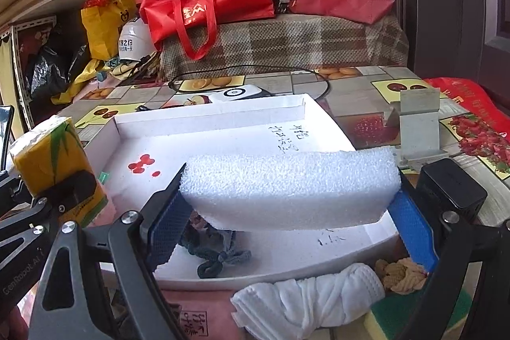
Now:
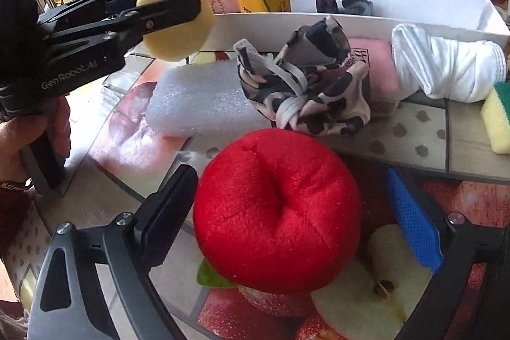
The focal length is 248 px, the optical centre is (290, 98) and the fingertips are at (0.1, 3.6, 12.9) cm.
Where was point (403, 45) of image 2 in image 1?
[243, 319]
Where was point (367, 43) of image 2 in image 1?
[207, 303]
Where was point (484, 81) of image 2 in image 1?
[357, 311]
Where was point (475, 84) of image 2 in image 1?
[346, 316]
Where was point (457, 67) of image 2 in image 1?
[319, 311]
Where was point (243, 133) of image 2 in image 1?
out of view
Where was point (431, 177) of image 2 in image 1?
out of view
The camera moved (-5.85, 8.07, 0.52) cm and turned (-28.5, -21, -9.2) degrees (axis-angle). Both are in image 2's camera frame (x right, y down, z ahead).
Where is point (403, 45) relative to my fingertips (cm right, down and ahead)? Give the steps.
Match in image 1: (243, 319)
Lens distortion: too large to triangulate
Depth ~ 13.1 cm
Right of the camera ~ 6.5 cm
Down from the camera ~ -3.1 cm
From the fingertips = (right, down, depth) - fingertips = (6.5, -3.1, 13.1) - (0.1, 3.6, 12.9) = (6.4, -6.7, 0.2) cm
Between the fingers? no
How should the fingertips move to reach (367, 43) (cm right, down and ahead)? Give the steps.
Match in image 1: (207, 303)
Lens distortion: too large to triangulate
Depth ~ 15.3 cm
Right of the camera ~ 5.0 cm
Down from the camera ~ -3.6 cm
From the fingertips = (right, down, depth) - fingertips = (5.0, -3.6, 15.3) - (0.1, 3.6, 12.9) = (4.9, -7.2, 2.4) cm
Between the fingers? no
